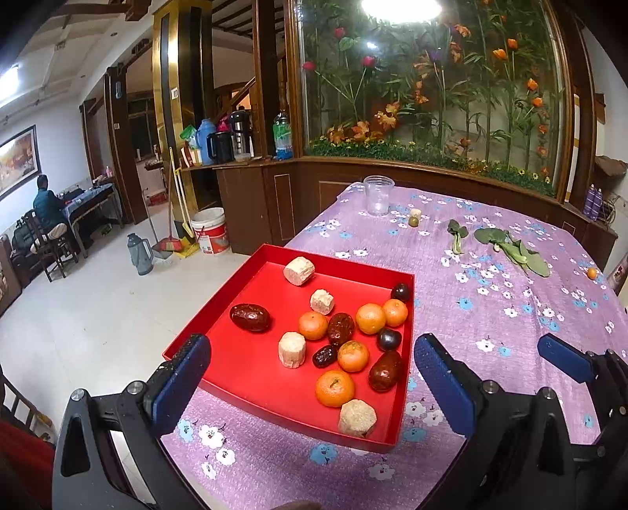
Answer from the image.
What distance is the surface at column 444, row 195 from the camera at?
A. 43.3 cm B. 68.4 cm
B. 68.4 cm
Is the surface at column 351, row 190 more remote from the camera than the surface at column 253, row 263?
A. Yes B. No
A. Yes
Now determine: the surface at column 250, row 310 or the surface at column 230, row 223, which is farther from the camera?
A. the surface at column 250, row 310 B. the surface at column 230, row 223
B. the surface at column 230, row 223
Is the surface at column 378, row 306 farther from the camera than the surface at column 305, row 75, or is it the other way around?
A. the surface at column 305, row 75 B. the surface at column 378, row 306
A. the surface at column 305, row 75
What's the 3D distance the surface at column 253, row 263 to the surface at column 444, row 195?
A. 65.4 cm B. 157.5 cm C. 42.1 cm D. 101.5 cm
A. 65.4 cm
